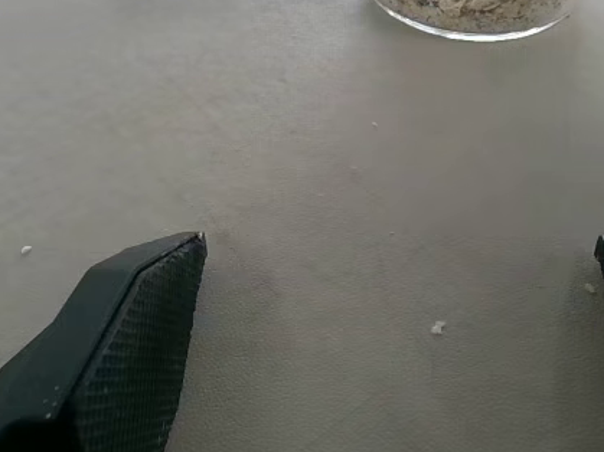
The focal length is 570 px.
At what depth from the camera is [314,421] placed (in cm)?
8.9

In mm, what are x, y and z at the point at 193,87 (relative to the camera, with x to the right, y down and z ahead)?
(-25, -33, 141)

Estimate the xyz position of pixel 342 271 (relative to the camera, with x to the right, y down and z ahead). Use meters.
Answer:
(0.008, 0.008, 0.105)

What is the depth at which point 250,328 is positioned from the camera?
0.327ft

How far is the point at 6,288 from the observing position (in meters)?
0.108

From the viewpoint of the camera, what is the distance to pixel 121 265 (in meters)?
0.081

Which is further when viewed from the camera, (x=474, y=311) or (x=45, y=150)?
(x=45, y=150)

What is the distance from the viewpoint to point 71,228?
116 mm

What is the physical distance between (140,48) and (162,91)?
0.064ft

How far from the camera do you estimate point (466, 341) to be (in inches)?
3.73

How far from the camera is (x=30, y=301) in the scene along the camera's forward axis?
10.6 cm

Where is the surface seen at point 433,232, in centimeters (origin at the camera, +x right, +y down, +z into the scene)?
(2.5, 0.1, 10.8)

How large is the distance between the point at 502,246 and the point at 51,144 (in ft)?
0.318

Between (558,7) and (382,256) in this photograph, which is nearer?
(382,256)

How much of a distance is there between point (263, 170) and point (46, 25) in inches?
3.29

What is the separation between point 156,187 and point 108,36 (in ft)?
0.191

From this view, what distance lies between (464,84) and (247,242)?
6.6cm

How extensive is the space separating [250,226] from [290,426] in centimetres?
3.9

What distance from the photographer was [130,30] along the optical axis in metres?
0.157

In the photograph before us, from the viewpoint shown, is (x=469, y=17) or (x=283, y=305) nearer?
(x=283, y=305)

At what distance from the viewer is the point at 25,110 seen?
0.139m
